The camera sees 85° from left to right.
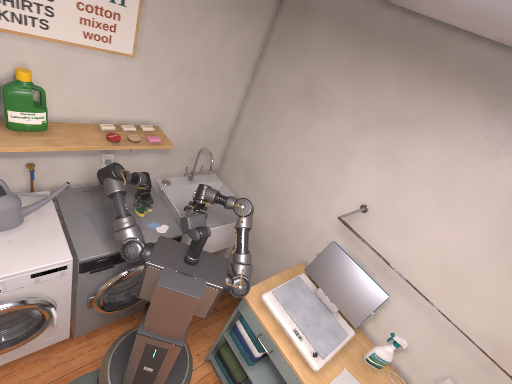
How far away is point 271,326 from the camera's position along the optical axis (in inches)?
59.47

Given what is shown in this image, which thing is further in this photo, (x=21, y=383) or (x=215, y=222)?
(x=215, y=222)

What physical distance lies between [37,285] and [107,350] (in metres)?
0.645

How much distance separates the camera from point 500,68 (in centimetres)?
113.0

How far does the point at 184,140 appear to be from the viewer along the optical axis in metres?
2.132

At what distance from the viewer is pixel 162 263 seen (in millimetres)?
1209

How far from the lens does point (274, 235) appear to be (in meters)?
2.164

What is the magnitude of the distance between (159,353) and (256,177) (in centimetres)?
133.9

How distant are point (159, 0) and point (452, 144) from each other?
62.56 inches

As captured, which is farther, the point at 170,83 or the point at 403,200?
the point at 170,83

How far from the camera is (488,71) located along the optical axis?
115.8 cm

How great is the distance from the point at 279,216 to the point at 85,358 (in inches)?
62.87

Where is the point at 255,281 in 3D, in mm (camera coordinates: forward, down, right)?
(2397, 762, -4)

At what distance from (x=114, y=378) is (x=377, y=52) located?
7.542 feet

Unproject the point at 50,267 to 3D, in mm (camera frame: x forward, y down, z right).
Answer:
(1386, 372, -1011)

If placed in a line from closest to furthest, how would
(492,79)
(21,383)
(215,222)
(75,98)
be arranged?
1. (492,79)
2. (75,98)
3. (21,383)
4. (215,222)

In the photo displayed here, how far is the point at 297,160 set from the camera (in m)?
1.916

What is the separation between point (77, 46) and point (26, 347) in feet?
5.694

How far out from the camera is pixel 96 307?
5.660 feet

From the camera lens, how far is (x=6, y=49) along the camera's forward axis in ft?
3.987

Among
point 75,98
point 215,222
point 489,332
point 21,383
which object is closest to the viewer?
point 489,332

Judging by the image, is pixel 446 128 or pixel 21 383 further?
pixel 21 383

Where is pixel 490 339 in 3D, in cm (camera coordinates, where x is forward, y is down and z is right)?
(126.7, 66.4, 105.5)
